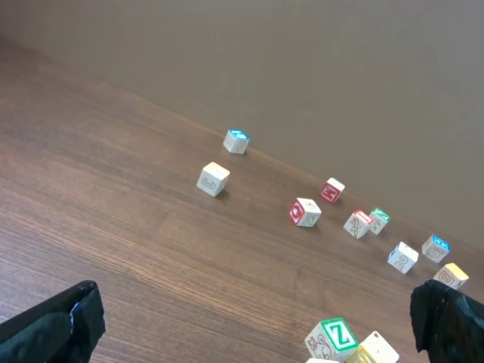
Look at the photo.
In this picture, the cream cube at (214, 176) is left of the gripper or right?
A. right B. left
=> B
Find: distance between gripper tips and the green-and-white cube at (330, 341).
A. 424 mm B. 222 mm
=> B
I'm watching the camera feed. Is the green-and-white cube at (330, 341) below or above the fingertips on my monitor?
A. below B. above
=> A
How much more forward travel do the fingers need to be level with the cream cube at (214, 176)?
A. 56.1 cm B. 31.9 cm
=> B
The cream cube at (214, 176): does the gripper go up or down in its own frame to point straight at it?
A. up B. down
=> B
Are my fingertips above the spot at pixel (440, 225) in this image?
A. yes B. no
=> B
